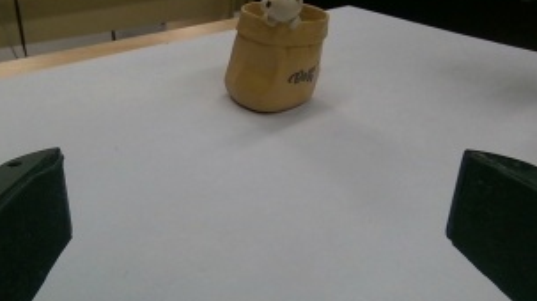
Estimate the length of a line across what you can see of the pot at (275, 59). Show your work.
Actual size ≈ 7.2 cm
Edges: (264, 111), (282, 23)
Size in pixels = sqrt((282 - 264)^2 + (111 - 23)^2) = 90 px
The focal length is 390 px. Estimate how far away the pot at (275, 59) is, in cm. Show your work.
Distance from the camera = focal length * actual size / size in pixels = 390 * 7.2 / 90 = 31.2 cm
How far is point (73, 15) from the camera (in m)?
1.537
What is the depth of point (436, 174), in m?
0.271
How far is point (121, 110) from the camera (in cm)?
32.6
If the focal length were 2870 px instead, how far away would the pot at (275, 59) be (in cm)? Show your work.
Distance from the camera = focal length * actual size / size in pixels = 2870 * 7.2 / 90 = 229.6 cm
